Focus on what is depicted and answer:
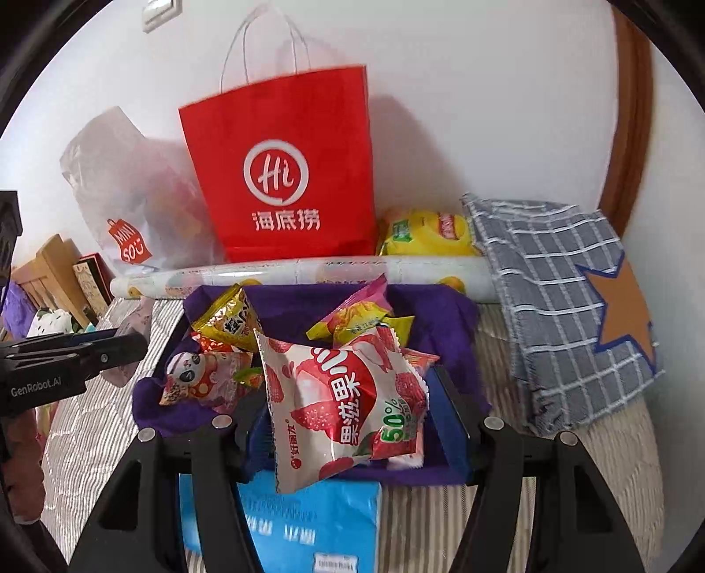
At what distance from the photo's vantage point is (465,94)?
28.5 cm

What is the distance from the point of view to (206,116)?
226mm

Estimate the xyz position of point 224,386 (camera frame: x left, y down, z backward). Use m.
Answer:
(0.129, 0.084, -0.231)

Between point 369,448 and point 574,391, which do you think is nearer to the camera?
point 369,448

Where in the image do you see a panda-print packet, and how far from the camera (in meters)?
(198, 378), 0.213 meters

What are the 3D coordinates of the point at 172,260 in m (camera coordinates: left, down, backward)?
(0.288, -0.061, -0.350)

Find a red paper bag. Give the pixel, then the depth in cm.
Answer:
(287, 176), 28.7 cm

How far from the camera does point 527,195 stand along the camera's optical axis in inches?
15.05

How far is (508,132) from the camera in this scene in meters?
0.315

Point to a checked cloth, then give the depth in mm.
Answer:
[563,300], 262 mm

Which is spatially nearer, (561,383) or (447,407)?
(447,407)

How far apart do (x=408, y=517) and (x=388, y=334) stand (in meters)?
0.168

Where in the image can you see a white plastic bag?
[128,203]

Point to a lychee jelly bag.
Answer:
(347,405)

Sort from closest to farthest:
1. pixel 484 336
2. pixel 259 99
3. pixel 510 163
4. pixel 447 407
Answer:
pixel 447 407
pixel 259 99
pixel 484 336
pixel 510 163

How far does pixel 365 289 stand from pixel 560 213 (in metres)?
0.342

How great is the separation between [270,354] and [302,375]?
1.4cm

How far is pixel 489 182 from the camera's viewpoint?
14.92 inches

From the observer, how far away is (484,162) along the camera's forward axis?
0.357 m

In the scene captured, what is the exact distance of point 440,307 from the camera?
0.290m

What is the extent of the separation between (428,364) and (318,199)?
0.723 feet

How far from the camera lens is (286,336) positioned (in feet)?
0.995

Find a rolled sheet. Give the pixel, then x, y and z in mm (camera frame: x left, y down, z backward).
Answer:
(308, 273), at (59, -31, -320)
